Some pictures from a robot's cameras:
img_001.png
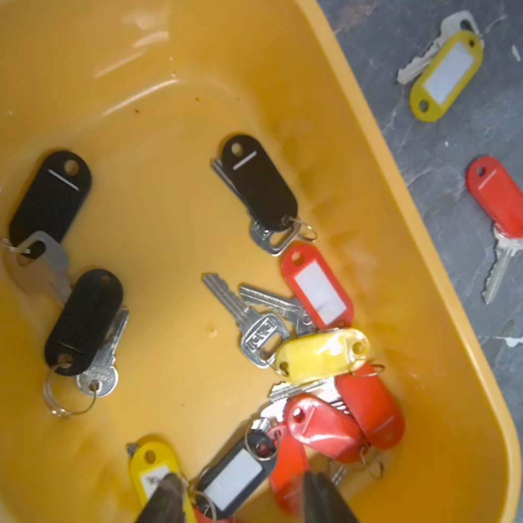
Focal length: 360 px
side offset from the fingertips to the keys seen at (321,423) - Right: 0.041 m.
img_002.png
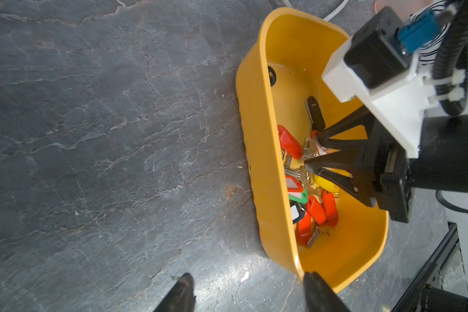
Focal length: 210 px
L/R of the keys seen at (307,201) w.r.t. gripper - Right.
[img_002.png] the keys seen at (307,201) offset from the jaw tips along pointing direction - 0.144 m.
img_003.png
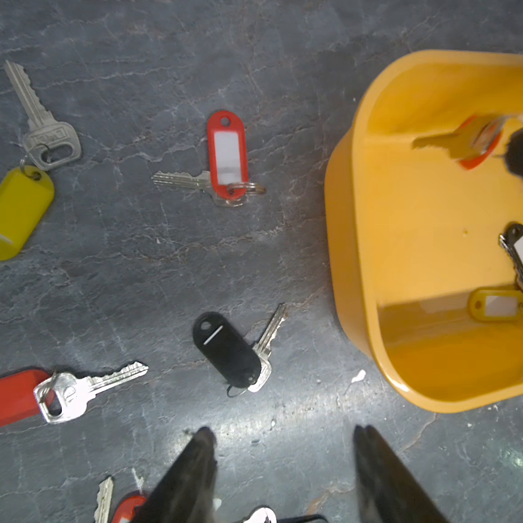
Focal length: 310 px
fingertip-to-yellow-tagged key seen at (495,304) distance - 0.211 m.
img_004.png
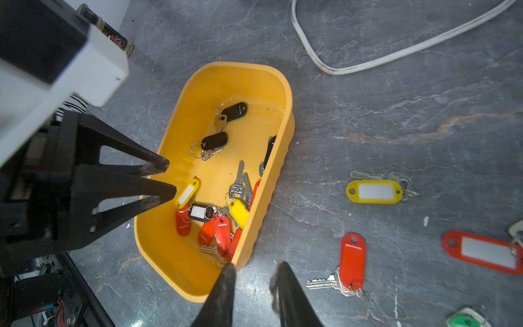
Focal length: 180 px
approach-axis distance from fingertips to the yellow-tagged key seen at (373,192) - 0.093 m.
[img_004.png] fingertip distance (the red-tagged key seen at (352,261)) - 0.135 m.
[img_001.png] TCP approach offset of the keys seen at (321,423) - 0.073 m.
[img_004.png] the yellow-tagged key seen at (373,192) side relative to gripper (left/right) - Right.
